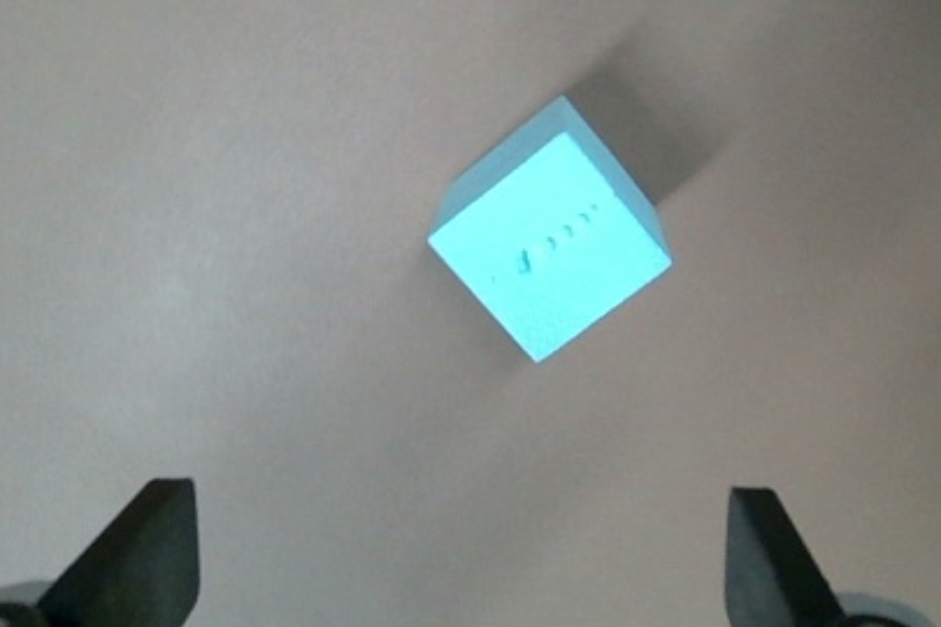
The TCP must translate sideways to align with the light blue block @ (x=549, y=231), by 2cm right.
Along the tool axis, the light blue block @ (x=549, y=231) sits beyond the tool tip by 14cm.
In gripper coordinates, the vertical delta from the gripper's pointing axis to the light blue block @ (x=549, y=231) is 4cm up.
